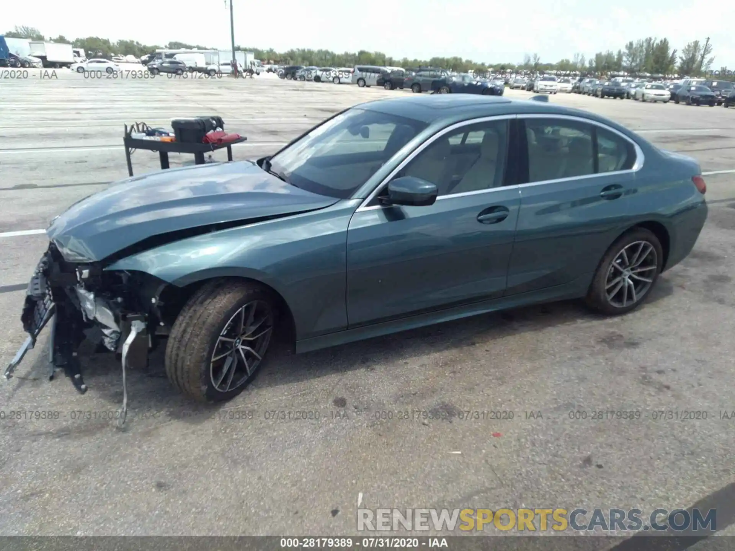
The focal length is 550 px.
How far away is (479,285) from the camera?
147 inches

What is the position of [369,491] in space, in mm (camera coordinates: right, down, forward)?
(10, 1034, 2627)

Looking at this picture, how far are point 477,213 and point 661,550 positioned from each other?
6.78 feet

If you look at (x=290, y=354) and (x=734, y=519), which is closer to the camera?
(x=734, y=519)

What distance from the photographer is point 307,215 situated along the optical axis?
319cm

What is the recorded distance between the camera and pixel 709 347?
13.3ft

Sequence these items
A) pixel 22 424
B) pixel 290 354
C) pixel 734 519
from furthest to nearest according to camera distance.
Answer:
pixel 290 354
pixel 22 424
pixel 734 519

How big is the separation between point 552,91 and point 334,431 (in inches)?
1967

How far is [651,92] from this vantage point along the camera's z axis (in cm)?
3866

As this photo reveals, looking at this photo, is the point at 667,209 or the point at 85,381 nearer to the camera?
the point at 85,381

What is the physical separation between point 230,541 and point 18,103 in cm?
2318

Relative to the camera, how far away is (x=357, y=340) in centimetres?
351

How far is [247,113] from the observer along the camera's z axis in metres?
19.6

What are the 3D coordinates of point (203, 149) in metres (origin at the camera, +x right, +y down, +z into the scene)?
(-2.18, -1.67, 7.27)

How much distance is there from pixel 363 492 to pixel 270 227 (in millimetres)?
1486

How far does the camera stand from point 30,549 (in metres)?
2.26

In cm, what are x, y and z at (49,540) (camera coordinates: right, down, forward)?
(-134, 111, 231)

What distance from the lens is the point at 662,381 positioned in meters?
3.61

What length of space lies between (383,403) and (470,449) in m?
0.60

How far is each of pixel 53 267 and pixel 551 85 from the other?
50.3 m

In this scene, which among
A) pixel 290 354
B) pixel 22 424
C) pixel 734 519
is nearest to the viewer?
pixel 734 519

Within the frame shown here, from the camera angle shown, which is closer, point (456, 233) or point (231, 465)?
point (231, 465)

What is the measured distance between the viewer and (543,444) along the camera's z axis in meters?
3.00
